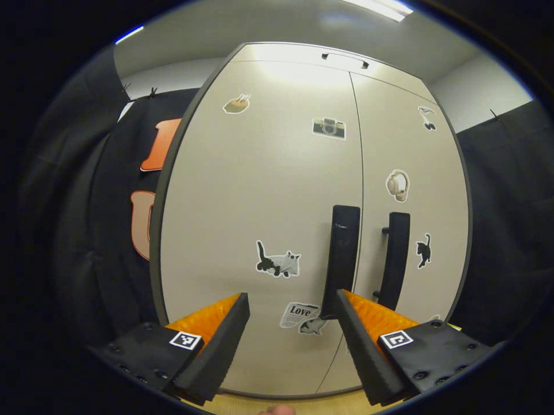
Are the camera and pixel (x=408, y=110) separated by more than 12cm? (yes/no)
yes
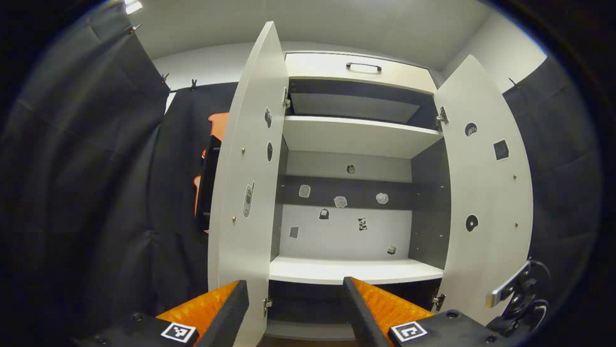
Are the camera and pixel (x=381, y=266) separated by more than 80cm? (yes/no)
no
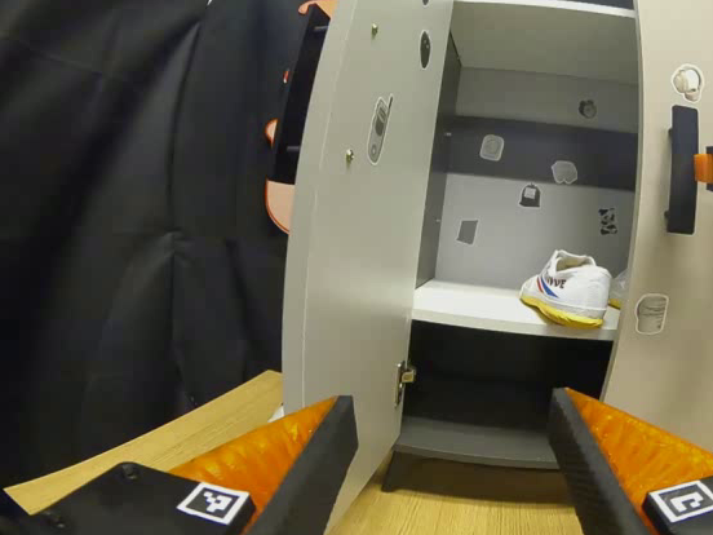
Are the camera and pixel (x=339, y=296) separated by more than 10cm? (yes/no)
yes
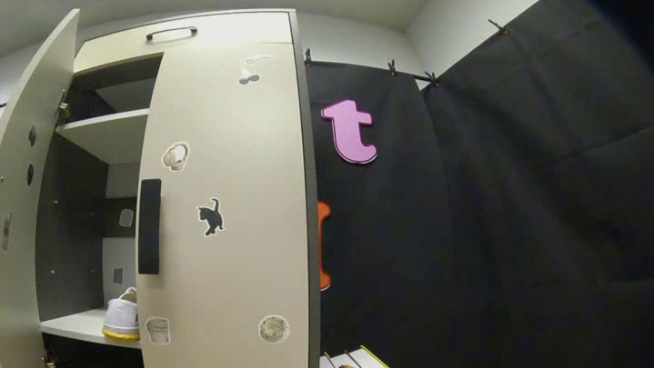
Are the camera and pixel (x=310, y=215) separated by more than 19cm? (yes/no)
yes
